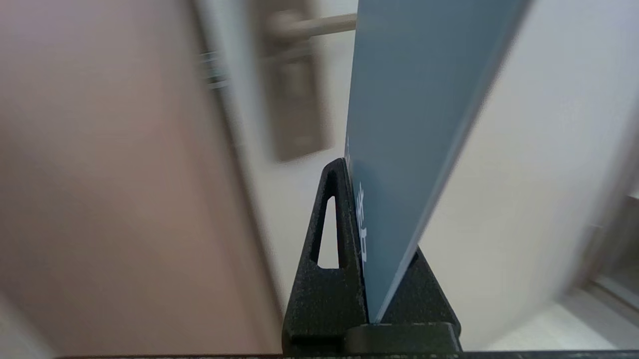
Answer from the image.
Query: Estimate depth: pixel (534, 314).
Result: 103.9 centimetres
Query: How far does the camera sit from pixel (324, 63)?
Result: 38.2 centimetres
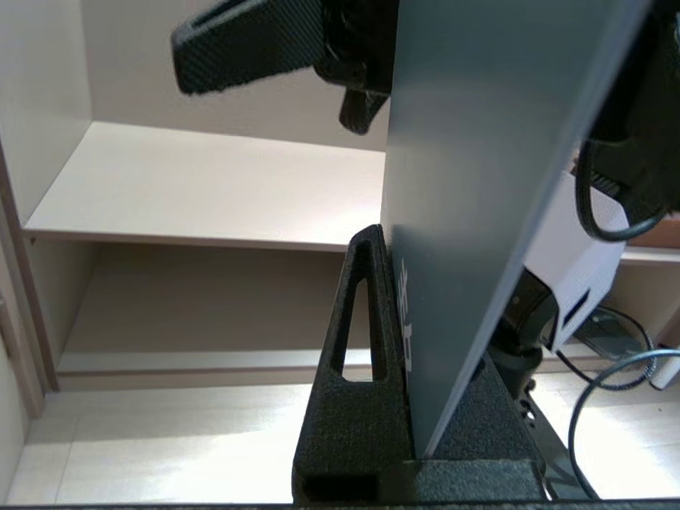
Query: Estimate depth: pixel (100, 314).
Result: 101.9 centimetres
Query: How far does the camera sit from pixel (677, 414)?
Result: 130.8 centimetres
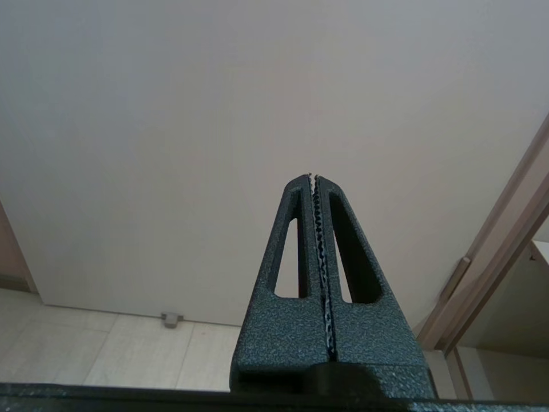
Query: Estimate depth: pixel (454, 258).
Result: 70.3 centimetres
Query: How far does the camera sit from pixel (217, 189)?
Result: 65.0 centimetres
